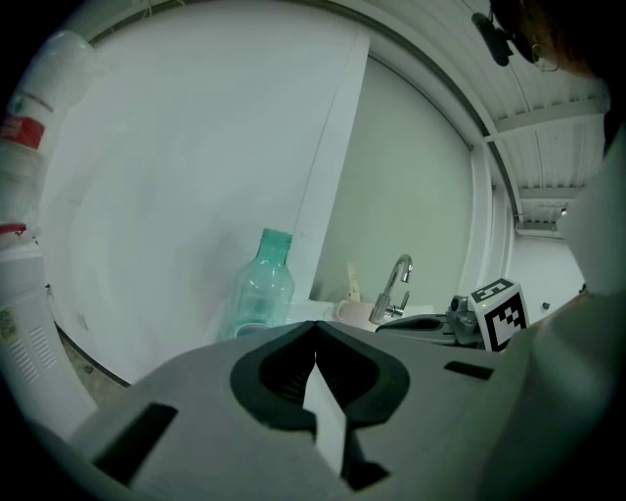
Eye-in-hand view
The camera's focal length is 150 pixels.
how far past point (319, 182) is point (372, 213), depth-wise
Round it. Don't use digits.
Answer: nine inches
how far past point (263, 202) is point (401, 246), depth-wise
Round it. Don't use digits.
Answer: thirteen inches
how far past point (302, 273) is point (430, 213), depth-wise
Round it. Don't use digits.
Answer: thirteen inches
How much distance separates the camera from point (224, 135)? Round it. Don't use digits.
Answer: thirteen inches
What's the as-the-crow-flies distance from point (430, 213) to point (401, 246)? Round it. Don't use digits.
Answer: fourteen inches
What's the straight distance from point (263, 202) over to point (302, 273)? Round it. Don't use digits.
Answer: nine inches
